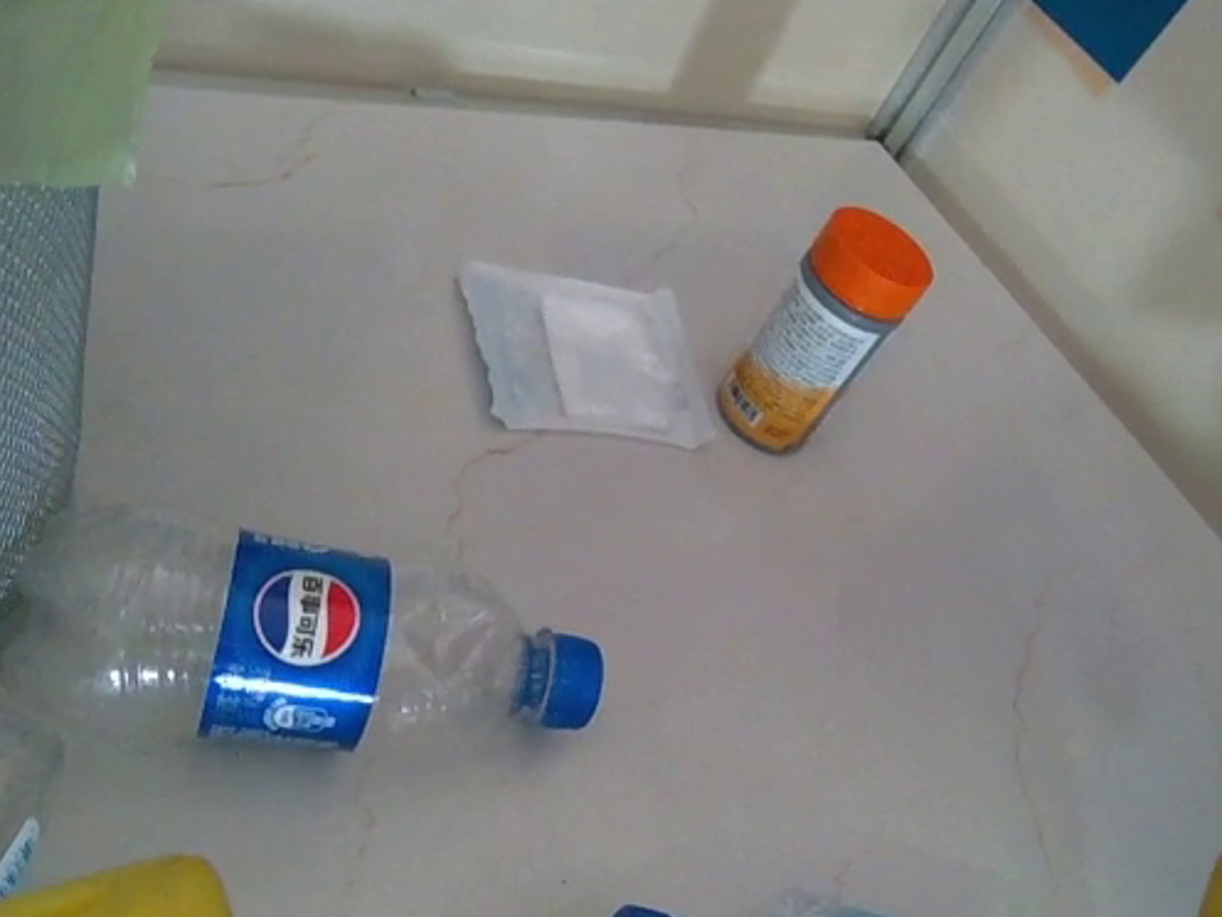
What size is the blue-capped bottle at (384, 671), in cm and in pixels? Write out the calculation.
Real size ~ 15.2 cm
Edge pixels: (31, 604), (592, 712)
Size in pixels = sqrt((592 - 31)**2 + (712 - 604)**2) = 571 px
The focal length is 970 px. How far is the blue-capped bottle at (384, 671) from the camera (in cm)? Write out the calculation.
Depth = focal length * real size / size in pixels = 970 * 15.2 / 571 = 25.8 cm
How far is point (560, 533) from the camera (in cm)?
38.2
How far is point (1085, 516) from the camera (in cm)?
56.1
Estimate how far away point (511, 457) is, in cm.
39.5
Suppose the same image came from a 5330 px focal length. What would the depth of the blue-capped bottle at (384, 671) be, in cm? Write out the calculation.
Depth = focal length * real size / size in pixels = 5330 * 15.2 / 571 = 141.9 cm
